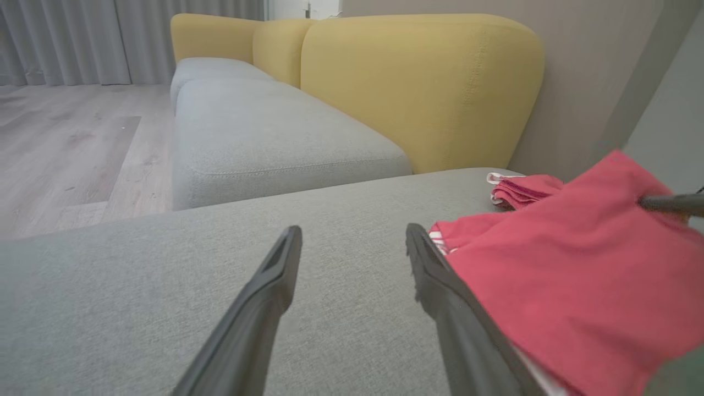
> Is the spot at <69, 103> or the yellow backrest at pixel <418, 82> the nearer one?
The yellow backrest at pixel <418, 82>.
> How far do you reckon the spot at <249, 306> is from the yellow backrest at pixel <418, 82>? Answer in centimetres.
78.0 cm.
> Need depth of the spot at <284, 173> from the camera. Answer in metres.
0.554 m.
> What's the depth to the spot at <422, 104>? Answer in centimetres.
72.1 cm.
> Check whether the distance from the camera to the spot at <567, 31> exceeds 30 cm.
Yes.
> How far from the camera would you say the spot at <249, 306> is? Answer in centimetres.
6.8 cm.
